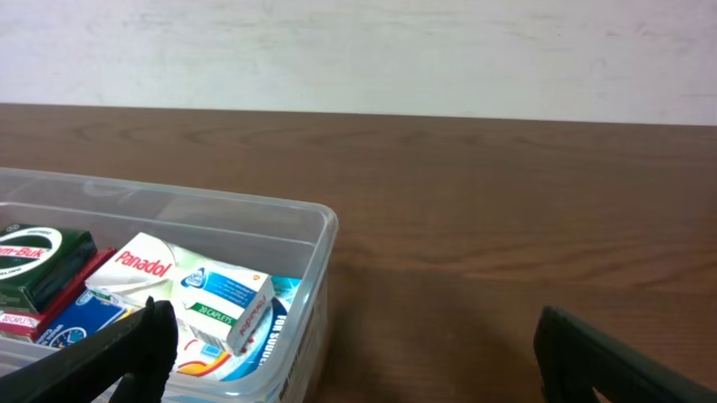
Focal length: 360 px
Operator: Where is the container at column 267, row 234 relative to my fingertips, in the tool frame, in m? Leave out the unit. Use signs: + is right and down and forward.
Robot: (-0.067, 0.066, 0.167)
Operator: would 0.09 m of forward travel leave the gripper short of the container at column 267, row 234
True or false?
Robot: True.
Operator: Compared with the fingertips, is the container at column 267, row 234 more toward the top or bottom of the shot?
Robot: Top.
